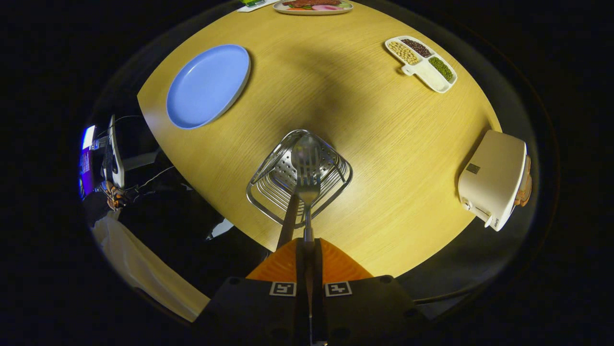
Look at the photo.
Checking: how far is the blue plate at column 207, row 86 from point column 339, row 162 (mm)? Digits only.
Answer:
299
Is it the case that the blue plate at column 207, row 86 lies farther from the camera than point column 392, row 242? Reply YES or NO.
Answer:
NO
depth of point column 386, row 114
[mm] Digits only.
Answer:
213
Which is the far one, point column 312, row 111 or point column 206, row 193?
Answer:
point column 206, row 193
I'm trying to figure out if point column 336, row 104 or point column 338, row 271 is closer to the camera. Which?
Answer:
point column 338, row 271
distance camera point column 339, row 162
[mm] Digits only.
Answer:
241
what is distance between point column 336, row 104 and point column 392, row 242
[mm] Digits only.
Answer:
353
